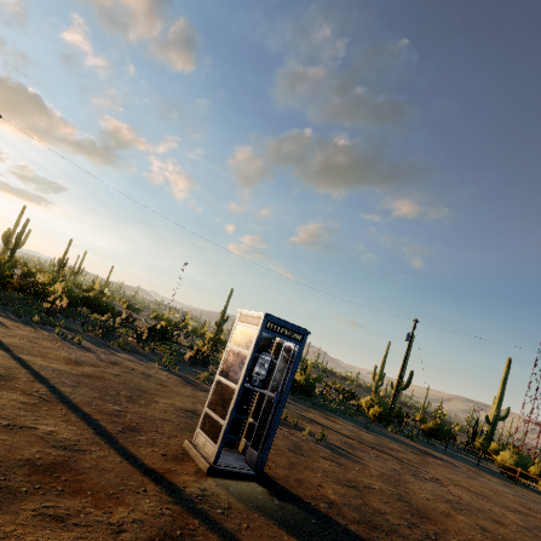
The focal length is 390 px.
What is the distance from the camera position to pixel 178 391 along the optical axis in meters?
12.1

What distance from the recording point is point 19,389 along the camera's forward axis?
677 cm

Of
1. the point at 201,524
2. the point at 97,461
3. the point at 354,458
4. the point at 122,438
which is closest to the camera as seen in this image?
the point at 201,524

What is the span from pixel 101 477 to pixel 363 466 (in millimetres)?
8307

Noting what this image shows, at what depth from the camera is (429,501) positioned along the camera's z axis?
30.0ft

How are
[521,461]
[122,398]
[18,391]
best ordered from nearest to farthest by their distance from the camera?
[18,391] < [122,398] < [521,461]

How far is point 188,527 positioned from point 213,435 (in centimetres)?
218

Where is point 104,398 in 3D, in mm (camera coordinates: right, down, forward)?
(-3542, 2807, 8110)

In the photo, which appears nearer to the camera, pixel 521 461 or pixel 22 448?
pixel 22 448

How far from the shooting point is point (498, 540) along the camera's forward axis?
301 inches

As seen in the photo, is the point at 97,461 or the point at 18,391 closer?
the point at 97,461

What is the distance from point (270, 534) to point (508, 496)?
555 inches

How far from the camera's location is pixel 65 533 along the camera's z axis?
328 cm

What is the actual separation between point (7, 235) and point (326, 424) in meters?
47.1

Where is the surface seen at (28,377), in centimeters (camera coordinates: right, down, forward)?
(-484, 219, 765)

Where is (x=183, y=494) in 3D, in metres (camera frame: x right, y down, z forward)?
(-1.13, 2.95, 4.81)

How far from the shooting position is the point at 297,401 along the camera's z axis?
2289 centimetres

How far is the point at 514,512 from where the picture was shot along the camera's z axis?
11.2 meters

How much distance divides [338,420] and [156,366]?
34.0 feet

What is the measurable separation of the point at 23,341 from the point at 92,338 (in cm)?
631

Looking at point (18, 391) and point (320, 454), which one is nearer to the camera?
point (18, 391)

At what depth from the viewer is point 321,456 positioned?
32.7ft

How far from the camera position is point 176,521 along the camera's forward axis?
13.5 ft
